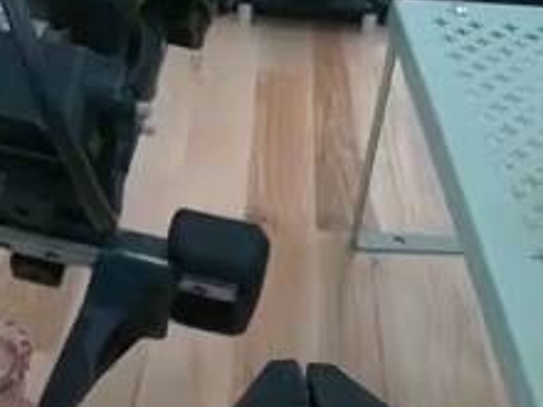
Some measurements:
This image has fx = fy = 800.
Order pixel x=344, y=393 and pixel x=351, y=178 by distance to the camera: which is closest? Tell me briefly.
Looks like pixel x=344, y=393.

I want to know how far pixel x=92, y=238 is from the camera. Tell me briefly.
Roughly 29.1cm from the viewpoint.

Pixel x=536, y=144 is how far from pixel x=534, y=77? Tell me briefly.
5.1cm or so.

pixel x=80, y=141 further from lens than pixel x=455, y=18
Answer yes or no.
no

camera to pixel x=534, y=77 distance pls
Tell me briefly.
Roughly 34.1cm from the viewpoint.

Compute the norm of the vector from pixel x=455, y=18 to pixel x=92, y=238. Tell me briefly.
About 19.8cm, straight-line.

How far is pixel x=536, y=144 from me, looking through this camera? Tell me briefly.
Estimated at 30.1cm.

